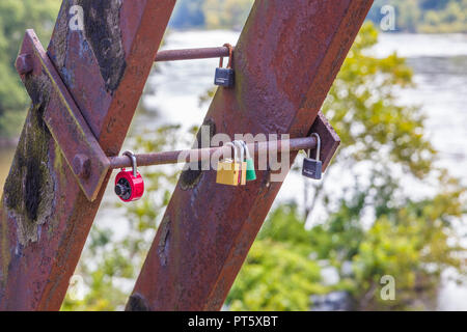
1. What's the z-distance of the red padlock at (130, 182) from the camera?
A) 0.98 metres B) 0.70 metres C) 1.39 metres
C
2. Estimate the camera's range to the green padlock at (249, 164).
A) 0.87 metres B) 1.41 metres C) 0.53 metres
B
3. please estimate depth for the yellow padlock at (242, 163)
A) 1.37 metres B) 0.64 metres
A
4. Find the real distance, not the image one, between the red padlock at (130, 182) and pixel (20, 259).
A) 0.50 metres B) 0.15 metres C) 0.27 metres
C
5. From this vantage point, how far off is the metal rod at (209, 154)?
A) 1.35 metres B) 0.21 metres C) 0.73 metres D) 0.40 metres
A
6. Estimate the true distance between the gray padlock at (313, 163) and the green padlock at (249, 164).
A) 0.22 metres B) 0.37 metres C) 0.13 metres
C
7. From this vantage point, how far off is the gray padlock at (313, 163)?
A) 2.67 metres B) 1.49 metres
B
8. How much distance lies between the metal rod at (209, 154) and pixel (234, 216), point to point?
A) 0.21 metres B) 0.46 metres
A
